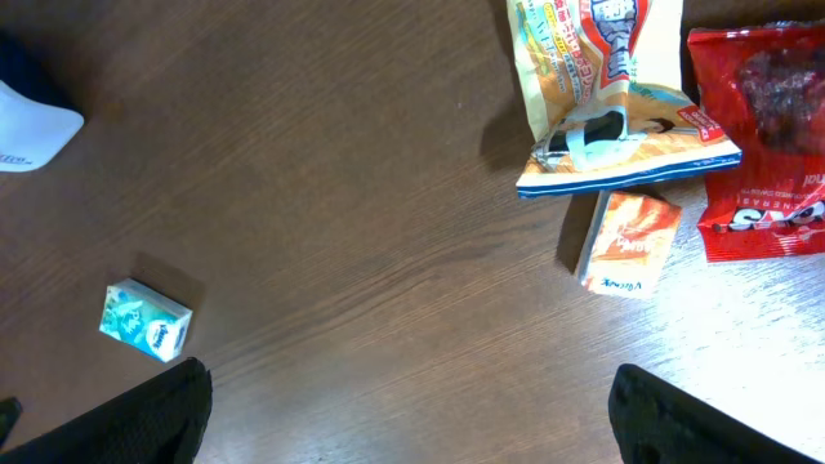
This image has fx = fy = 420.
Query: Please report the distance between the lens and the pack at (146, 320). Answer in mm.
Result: Roughly 386 millimetres from the viewpoint.
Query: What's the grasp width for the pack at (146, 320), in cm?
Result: Roughly 5.7 centimetres.
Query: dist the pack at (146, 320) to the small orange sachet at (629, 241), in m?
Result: 0.420 metres
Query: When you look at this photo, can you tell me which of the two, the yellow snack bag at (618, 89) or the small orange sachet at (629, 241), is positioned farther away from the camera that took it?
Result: Farther: the small orange sachet
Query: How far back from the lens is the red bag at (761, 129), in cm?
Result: It's roughly 26.7 centimetres from the lens.
